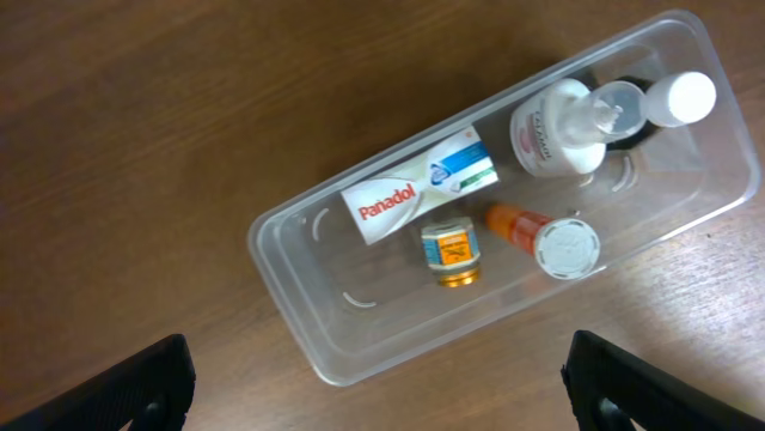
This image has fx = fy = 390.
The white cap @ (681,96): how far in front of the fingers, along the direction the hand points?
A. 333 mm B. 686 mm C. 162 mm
C
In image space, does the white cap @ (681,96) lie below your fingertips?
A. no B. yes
A
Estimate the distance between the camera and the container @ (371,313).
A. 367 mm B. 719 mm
A
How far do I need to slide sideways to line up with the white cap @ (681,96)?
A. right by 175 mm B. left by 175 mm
A
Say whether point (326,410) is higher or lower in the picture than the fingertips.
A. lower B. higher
A
